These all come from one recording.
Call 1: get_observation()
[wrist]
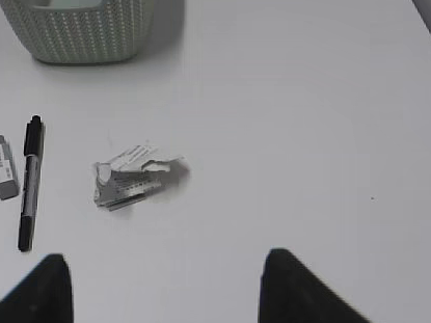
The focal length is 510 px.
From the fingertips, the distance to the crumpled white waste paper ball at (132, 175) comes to 0.29 m.
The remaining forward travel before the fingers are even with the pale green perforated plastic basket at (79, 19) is 0.38 m.
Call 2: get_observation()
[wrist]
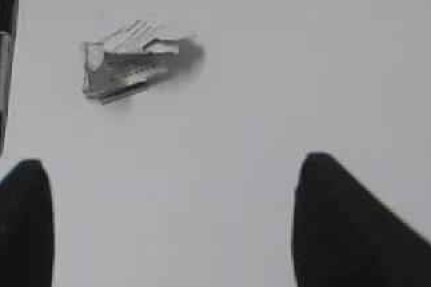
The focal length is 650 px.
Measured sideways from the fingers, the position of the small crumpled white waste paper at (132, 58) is 0.02 m left.
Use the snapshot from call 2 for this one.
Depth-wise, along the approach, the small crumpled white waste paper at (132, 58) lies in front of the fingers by 0.28 m.
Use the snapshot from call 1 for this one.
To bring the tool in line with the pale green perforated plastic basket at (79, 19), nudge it left.
